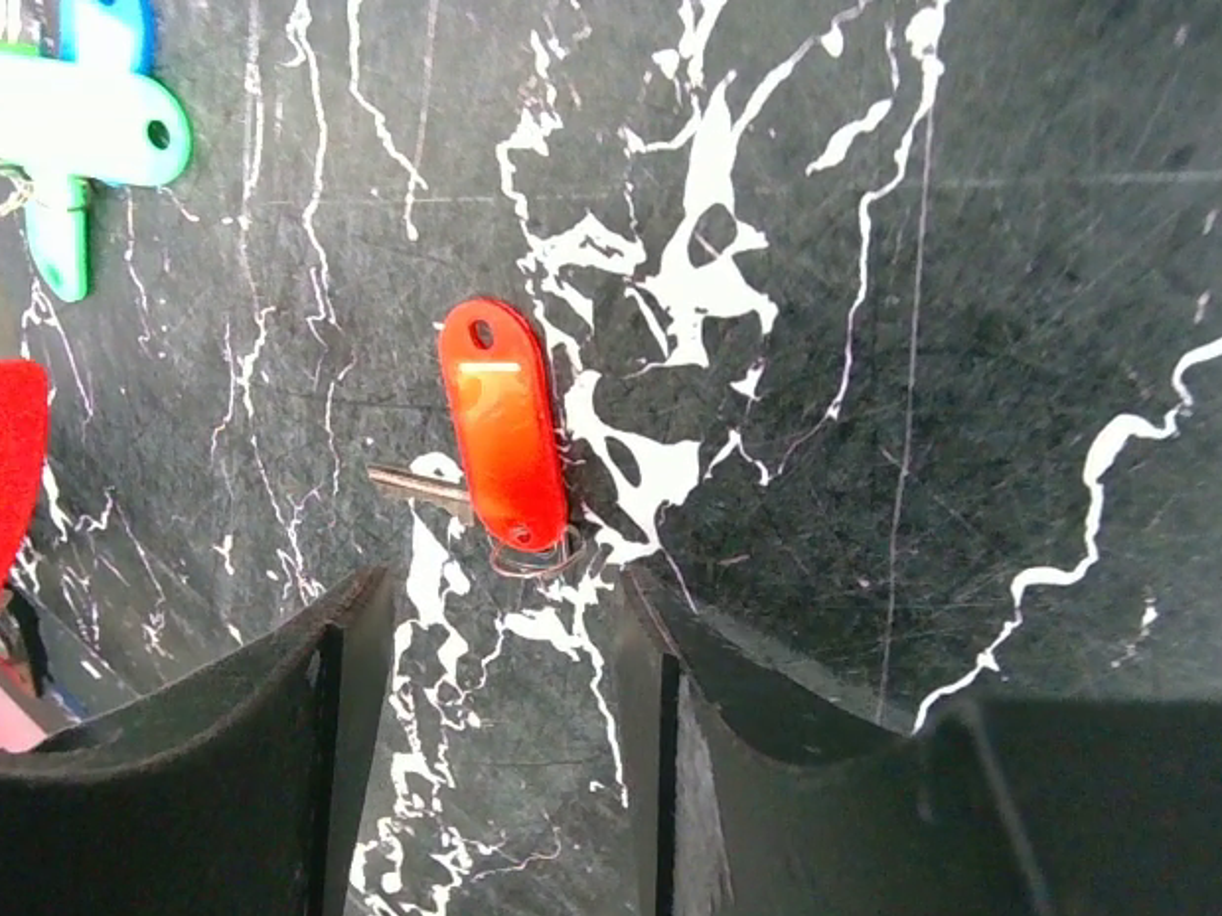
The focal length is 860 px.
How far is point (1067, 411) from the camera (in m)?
0.106
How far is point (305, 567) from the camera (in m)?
0.228
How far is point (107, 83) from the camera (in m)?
0.174
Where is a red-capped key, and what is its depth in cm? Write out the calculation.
Pixel: (502, 443)
Edge pixels: (480, 299), (531, 554)
Size in pixels = √((531 - 480)² + (554 - 299)²) = 260 px
True size ≈ 5.0 cm
Distance = focal length · true size / size in pixels = 860 · 5.0 / 260 = 16.5 cm
